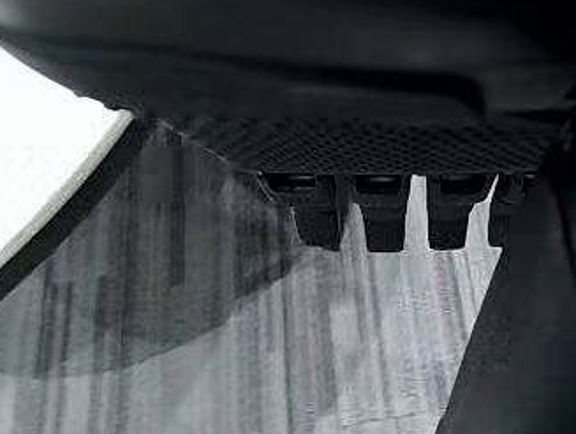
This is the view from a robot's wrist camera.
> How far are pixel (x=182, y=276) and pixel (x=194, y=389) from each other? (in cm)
Estimated: 17.3 cm.
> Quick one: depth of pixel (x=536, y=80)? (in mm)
The depth is 51 mm.
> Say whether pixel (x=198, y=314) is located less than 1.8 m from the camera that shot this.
Yes.
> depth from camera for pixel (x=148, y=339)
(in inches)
About 31.3 in from the camera.
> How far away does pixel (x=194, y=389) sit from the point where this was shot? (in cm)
It's roughly 72.7 cm from the lens.
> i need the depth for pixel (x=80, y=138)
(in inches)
About 16.8 in from the camera.
